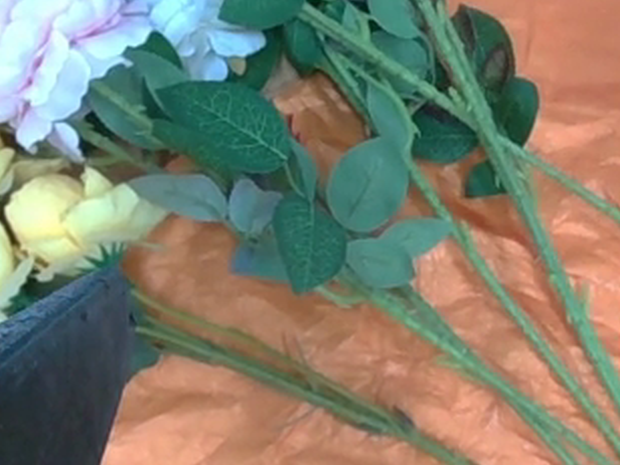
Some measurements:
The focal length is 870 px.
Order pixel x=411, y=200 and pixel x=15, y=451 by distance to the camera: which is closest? pixel x=15, y=451
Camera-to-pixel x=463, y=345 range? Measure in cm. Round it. 38 cm
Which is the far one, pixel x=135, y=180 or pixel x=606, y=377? pixel x=606, y=377
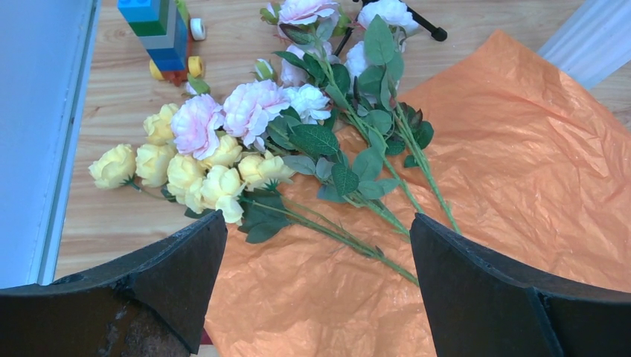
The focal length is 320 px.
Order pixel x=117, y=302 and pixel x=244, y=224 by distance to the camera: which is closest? pixel x=117, y=302
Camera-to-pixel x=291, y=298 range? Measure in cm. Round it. 34 cm
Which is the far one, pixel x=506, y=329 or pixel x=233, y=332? pixel x=233, y=332
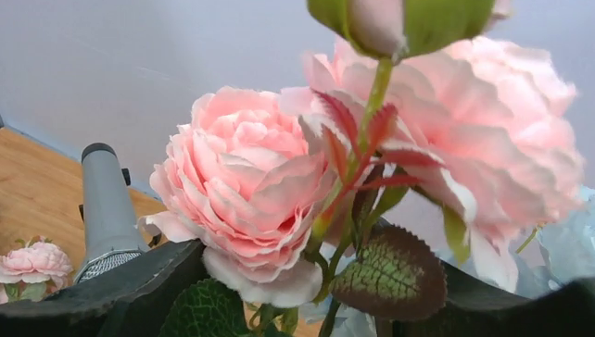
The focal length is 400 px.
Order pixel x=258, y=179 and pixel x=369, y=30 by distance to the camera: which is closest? pixel x=369, y=30
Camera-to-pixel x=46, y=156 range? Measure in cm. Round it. 69 cm
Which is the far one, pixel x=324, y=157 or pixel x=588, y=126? pixel x=588, y=126
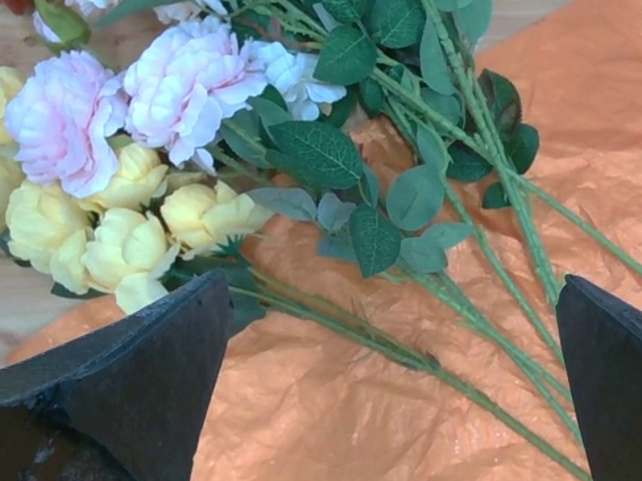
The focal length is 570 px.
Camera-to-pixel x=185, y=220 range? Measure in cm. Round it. 28 cm
